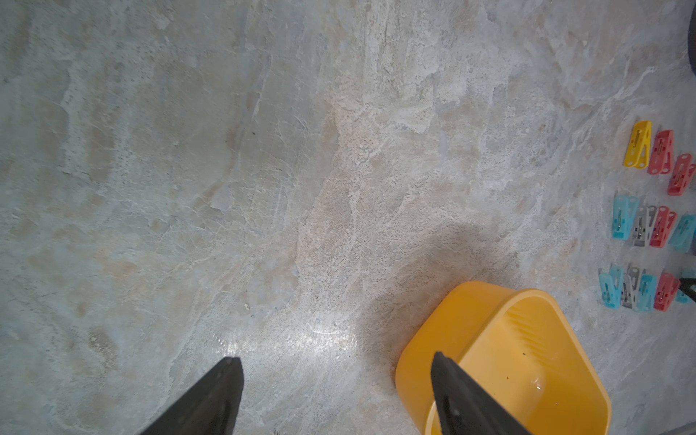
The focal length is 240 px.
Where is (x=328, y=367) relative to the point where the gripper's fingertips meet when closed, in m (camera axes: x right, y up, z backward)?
(-0.010, -0.069, -0.123)

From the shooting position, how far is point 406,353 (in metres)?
0.23

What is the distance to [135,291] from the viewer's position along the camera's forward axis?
166 millimetres

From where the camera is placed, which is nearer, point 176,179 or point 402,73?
point 176,179

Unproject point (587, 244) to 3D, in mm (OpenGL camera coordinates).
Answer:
(326, -23, -320)

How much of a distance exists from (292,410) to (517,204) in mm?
301

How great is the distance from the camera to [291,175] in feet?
0.62

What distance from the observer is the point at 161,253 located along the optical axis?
16.9cm

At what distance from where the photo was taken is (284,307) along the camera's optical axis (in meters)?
0.20

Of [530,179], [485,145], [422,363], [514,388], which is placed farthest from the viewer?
[514,388]

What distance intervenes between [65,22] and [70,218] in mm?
107

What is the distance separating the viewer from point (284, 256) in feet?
0.64

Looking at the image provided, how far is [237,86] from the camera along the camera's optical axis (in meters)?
0.17

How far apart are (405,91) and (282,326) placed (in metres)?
0.21

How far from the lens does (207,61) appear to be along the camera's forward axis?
16.5 centimetres

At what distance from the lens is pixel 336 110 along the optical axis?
0.642ft

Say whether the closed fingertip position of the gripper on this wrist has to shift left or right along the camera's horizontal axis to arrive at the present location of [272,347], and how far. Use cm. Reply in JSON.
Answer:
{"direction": "left", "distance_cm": 5.5}

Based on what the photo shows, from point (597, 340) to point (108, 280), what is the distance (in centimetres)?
57.8

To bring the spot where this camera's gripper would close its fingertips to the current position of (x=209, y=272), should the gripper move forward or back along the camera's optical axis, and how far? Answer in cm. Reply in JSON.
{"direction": "forward", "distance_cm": 8.4}

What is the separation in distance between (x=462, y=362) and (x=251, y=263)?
172mm

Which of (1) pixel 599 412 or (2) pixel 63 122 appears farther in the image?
(1) pixel 599 412

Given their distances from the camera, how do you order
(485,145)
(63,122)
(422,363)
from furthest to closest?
(485,145) → (422,363) → (63,122)

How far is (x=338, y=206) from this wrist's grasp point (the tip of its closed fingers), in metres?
0.13

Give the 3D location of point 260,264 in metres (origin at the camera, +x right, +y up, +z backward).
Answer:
(-0.062, -0.028, -0.190)

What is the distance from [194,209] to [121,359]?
0.11 meters

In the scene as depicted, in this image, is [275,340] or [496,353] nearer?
[275,340]

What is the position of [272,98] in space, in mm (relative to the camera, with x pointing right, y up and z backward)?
(-50, 88, -180)
